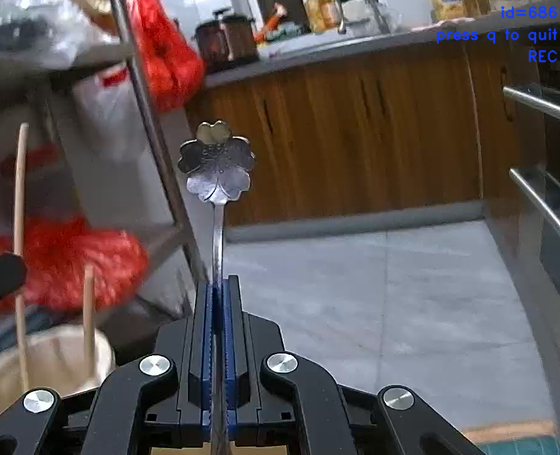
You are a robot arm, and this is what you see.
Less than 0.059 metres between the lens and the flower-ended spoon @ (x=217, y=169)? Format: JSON {"result": false}
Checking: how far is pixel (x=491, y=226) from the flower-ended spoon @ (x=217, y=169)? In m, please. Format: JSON {"result_m": 1.44}
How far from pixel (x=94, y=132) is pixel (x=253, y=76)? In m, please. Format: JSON {"result_m": 0.74}
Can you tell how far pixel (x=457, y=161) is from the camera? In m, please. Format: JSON {"result_m": 1.36}
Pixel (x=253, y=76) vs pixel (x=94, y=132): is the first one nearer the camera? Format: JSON {"result": false}
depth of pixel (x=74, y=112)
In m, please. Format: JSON {"result_m": 0.91}
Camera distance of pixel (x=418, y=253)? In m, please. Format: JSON {"result_m": 1.36}
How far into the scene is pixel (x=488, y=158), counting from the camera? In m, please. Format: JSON {"result_m": 1.21}
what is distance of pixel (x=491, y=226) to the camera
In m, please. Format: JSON {"result_m": 1.29}
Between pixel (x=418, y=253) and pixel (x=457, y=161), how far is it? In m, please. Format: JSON {"result_m": 0.40}
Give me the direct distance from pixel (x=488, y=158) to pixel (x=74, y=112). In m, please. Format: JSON {"result_m": 1.39}
